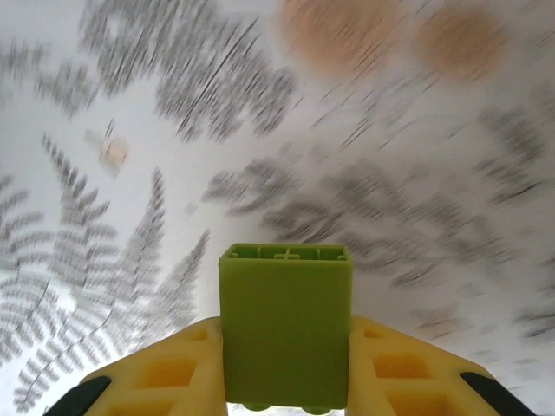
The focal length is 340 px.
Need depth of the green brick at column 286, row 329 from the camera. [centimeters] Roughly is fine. The camera is 8 cm from the green brick at column 286, row 329.
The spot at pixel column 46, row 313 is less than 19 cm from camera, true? Yes
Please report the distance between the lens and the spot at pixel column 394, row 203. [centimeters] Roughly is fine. The spot at pixel column 394, row 203 sits about 12 cm away.
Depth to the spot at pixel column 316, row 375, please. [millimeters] It's about 81 mm away.
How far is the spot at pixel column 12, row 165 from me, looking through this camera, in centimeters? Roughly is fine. 12 cm, roughly.
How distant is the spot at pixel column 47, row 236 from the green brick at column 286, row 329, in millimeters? It comes to 98 mm.
